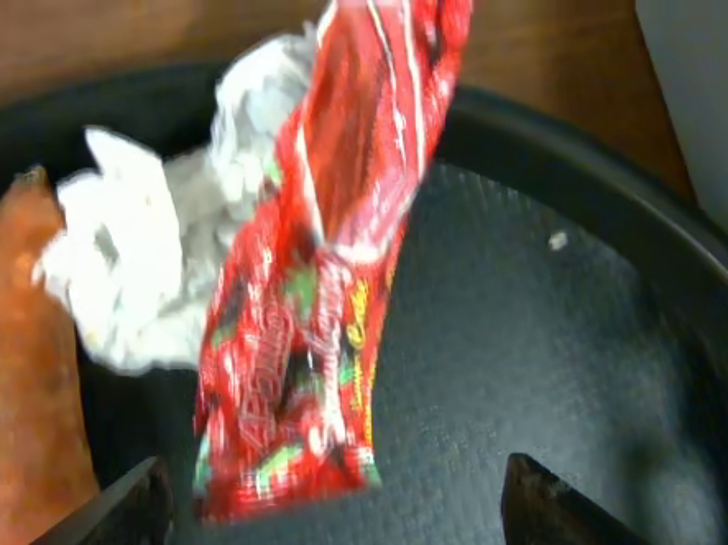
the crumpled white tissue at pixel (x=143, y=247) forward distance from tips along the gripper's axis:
0.053m
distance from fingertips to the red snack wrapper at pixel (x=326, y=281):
0.050m
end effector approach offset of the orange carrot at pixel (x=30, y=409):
0.028m
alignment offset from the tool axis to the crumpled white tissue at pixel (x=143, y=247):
0.048m to the left, then 0.025m up
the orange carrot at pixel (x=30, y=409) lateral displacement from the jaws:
0.071m to the left
